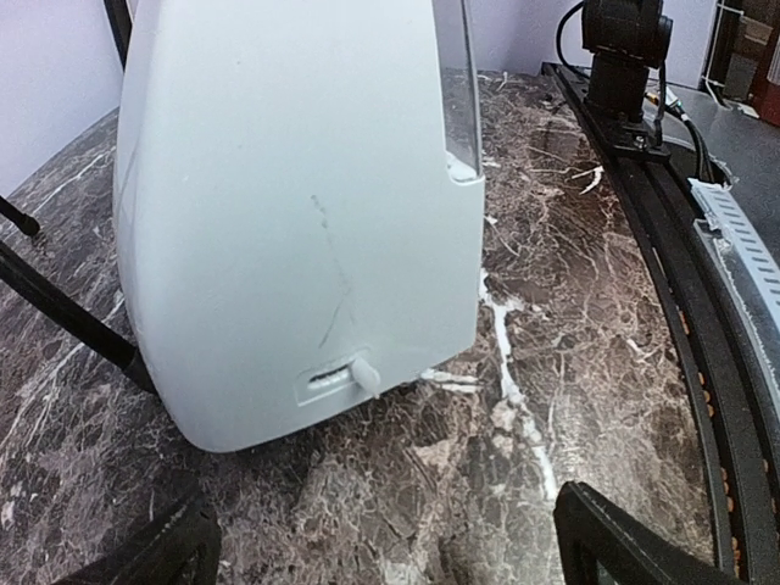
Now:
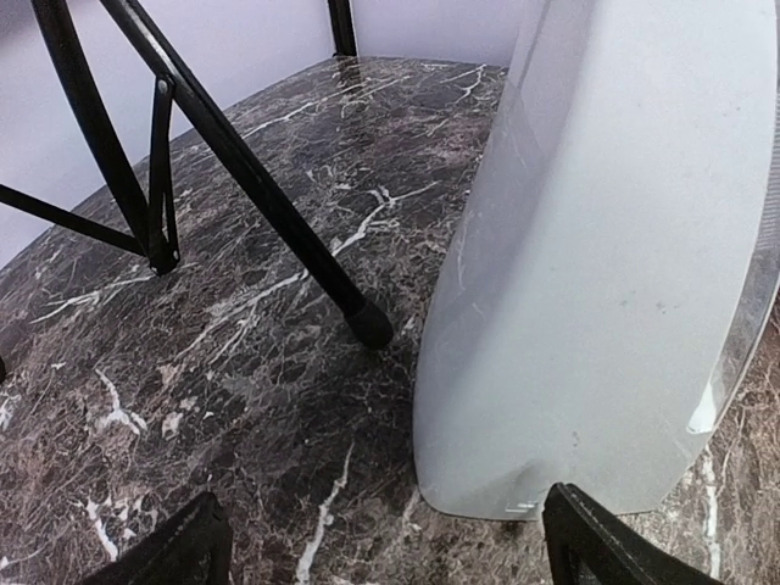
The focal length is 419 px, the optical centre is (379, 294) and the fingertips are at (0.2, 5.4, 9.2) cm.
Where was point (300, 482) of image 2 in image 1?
[117, 542]
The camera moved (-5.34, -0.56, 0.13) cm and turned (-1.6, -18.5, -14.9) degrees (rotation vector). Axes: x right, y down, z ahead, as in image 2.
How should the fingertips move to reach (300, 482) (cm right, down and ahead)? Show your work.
Match in image 1: (117, 542)
Lens distortion: too large to triangulate
Depth by eye ≈ 16.8 cm
Right of the camera ≈ -3.5 cm
Down from the camera ≈ 8.2 cm
From the fingertips = (right, down, depth) - fingertips = (-3.5, 8.2, 16.8) - (0.2, 5.4, 9.2) = (-3.7, 2.8, 7.6) cm
Is that point where the fingertips would close? no
